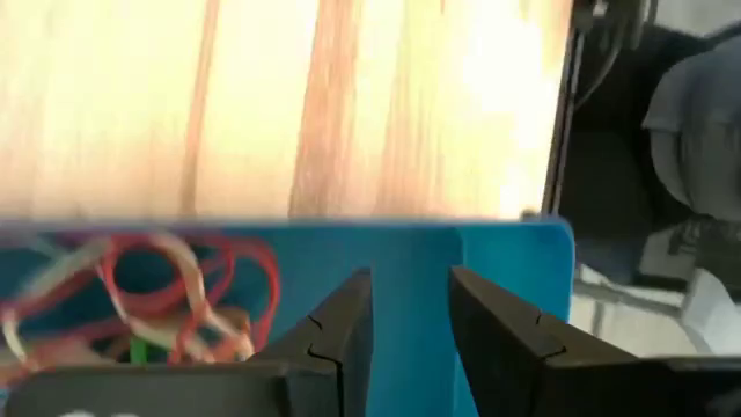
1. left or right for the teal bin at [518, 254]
Right, I think.
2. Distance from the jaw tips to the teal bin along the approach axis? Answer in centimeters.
Something like 7.9 cm.
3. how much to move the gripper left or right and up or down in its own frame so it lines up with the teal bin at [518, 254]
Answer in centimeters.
Shift 6.5 cm to the right and 3.1 cm down.
